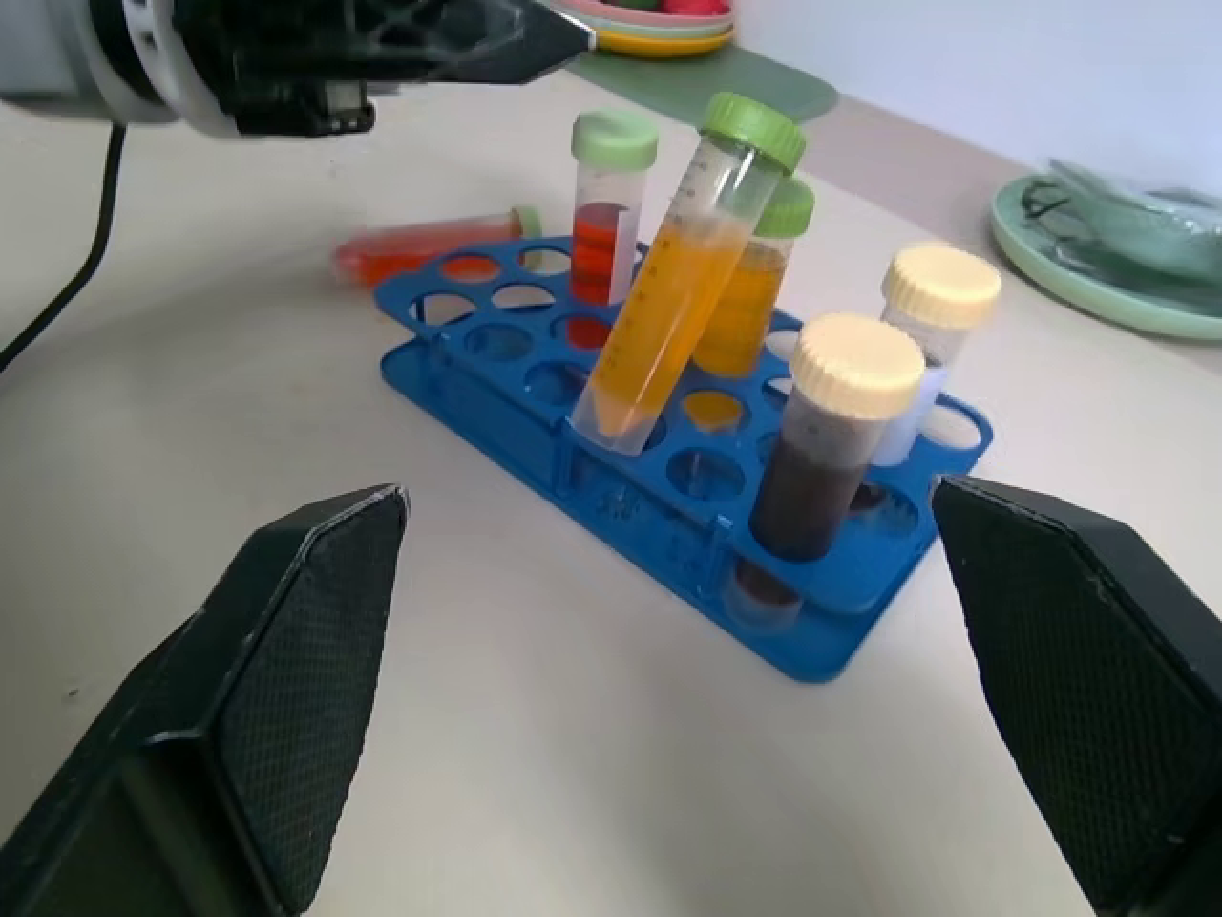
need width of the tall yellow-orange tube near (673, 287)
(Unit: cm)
2.7 cm

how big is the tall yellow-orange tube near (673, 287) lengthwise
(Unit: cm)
12.0 cm

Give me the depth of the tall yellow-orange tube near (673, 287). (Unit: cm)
24.2 cm

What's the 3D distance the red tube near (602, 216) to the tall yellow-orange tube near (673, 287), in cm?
8.2 cm

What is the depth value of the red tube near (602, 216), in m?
0.308 m

